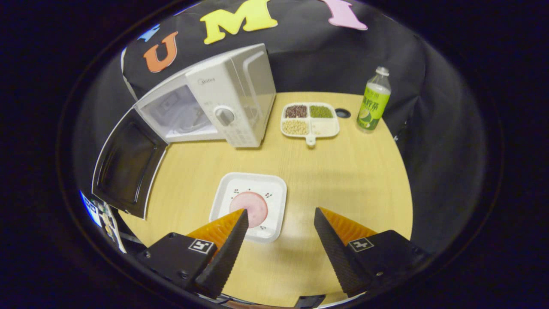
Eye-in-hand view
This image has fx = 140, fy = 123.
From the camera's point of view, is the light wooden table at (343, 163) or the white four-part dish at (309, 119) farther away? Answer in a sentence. Seen from the camera, of the white four-part dish at (309, 119) and the light wooden table at (343, 163) the further one is the white four-part dish.
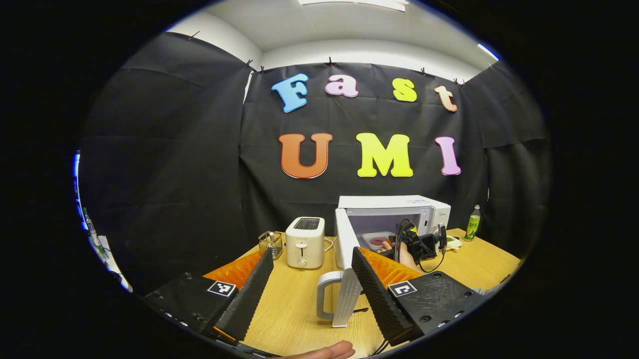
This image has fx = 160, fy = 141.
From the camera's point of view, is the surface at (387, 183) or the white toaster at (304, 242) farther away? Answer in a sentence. Seen from the camera, of the white toaster at (304, 242) and the surface at (387, 183) the further one is the surface at (387, 183).
